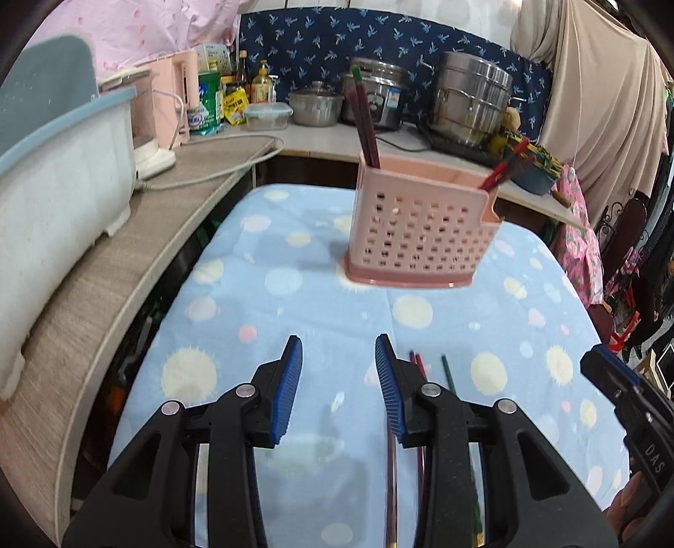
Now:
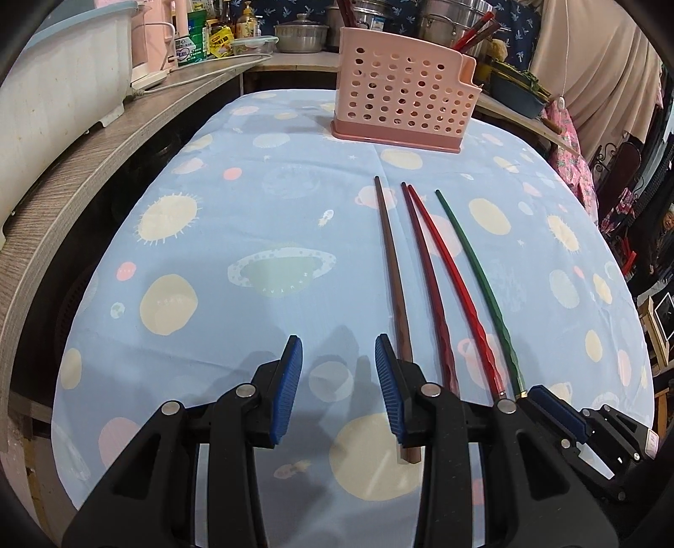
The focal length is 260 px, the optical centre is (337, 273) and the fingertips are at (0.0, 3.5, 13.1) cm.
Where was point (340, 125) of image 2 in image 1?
[354, 269]
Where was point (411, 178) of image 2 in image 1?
[420, 342]
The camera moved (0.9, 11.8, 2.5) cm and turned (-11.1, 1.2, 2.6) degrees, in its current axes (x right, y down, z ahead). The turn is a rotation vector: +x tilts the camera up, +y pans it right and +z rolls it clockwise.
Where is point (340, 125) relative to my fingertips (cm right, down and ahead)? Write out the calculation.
In image 1: (354, 269)
Lens distortion: too large to triangulate
Estimated depth: about 28.8 cm
Right of the camera: about 0.3 cm
Down from the camera: about -18.5 cm
Offset = (right, down, depth) - fingertips = (0.3, -18.5, 28.8) - (0.0, 3.5, 13.1) = (0.3, -22.0, 15.7) cm
If I closed now, would that point be between the fingertips? no
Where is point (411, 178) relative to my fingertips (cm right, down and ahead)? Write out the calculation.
In image 1: (420, 342)
Lens distortion: too large to triangulate
Estimated depth: about 25.5 cm
Right of the camera: about 7.8 cm
Down from the camera: about -10.1 cm
Offset = (right, down, depth) - fingertips = (7.8, -10.1, 25.5) - (0.0, 3.5, 13.1) = (7.8, -13.6, 12.4) cm
If I closed now, would that point be between the fingertips? no
